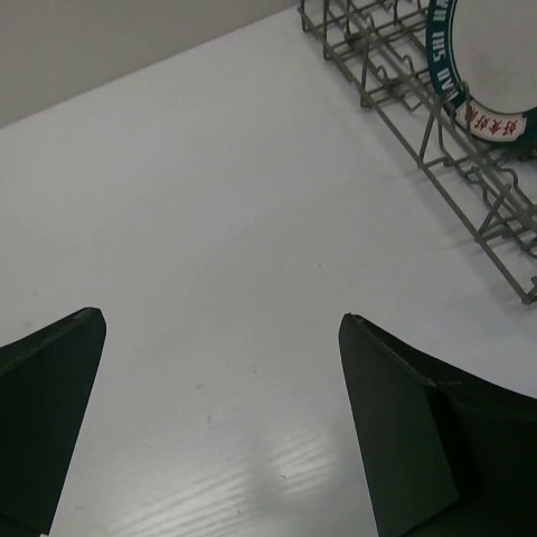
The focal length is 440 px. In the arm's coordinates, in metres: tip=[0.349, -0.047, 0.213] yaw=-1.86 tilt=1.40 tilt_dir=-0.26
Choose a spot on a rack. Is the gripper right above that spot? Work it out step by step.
Rack: at (530, 218)
Going straight down, the gripper lands at: (274, 430)
Error right in the image ~ 0.205 m
Error up in the image ~ 0.142 m
Image right, in the arm's axes = (cos(yaw), sin(yaw)) = (cos(-1.86), sin(-1.86)) = (-0.285, -0.958)
Image up, in the arm's axes = (-sin(yaw), cos(yaw)) = (0.958, -0.285)
Move = error right * image right + error up * image up = 0.205 * (-0.285, -0.958) + 0.142 * (0.958, -0.285) = (0.078, -0.237) m
New position = tip + move = (0.349, -0.047) + (0.078, -0.237) = (0.427, -0.284) m
Length of the move = sqrt(0.078**2 + (-0.237)**2) = 0.250 m
Lined up (within 0.02 m)? 0.250 >= 0.02, so no
